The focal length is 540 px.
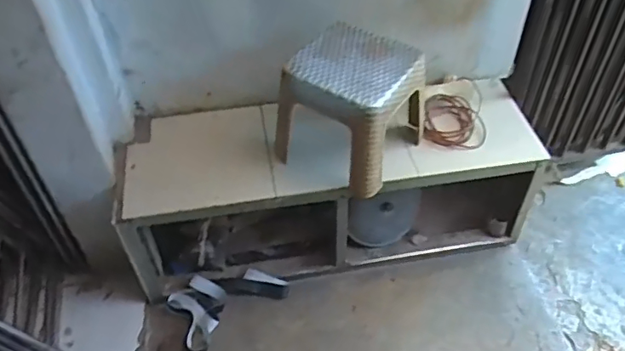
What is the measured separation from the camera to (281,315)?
158.2 cm

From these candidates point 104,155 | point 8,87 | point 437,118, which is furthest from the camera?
point 437,118

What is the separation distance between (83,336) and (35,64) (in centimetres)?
78.0

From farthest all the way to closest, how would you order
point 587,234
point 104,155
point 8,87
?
1. point 587,234
2. point 104,155
3. point 8,87

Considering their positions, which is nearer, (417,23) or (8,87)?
(8,87)

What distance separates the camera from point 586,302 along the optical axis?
1.734 m

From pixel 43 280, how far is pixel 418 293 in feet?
3.626

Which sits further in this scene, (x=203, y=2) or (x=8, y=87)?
(x=203, y=2)

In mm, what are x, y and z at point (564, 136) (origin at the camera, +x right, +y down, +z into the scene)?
(973, -150, 2047)

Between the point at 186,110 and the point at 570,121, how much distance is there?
138.9 centimetres

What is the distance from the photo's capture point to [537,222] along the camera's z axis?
1.970 meters

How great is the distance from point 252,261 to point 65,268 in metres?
0.557

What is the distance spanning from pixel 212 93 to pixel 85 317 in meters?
0.753

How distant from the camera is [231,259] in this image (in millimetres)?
1666

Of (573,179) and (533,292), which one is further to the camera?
(573,179)

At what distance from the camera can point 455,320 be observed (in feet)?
5.109

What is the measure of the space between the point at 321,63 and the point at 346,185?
31.6cm

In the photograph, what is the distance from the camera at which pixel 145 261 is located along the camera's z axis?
155.2 cm

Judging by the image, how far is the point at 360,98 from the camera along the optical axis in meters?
1.262

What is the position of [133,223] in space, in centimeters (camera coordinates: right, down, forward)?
(-45.8, 12.5, 142.1)

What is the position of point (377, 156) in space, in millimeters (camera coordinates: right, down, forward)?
(163, -45, 1339)

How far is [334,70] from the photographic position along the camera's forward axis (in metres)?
1.331

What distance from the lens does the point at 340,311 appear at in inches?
62.04
